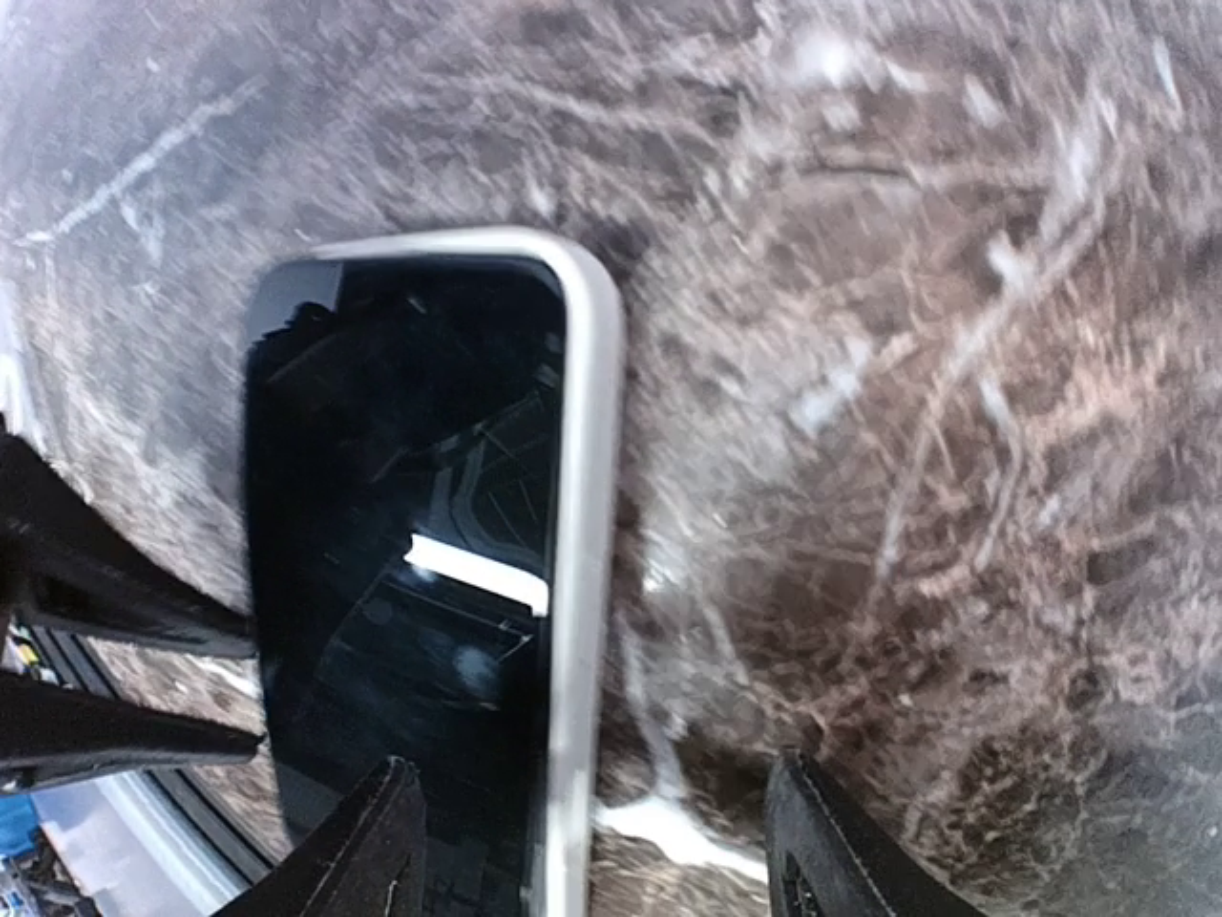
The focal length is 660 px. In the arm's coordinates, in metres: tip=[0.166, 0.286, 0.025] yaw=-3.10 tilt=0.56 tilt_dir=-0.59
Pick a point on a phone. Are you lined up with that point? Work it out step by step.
Phone: pixel (434, 373)
Spot straight below the gripper: (639, 743)
Error right in the image ≈ -0.033 m
Error up in the image ≈ 0.064 m
Image right, in the arm's axes = (cos(yaw), sin(yaw)) = (cos(-3.10), sin(-3.10)) = (-0.999, -0.042)
Image up, in the arm's axes = (-sin(yaw), cos(yaw)) = (0.042, -0.999)
Move = error right × image right + error up × image up = -0.033 × (-0.999, -0.042) + 0.064 × (0.042, -0.999) = (0.036, -0.063) m
New position = tip + move = (0.166, 0.286) + (0.036, -0.063) = (0.202, 0.223) m
Length of the move = √(0.036² + (-0.063)²) = 0.073 m
Lined up (within 0.02 m)? 0.073 ≥ 0.02, so no
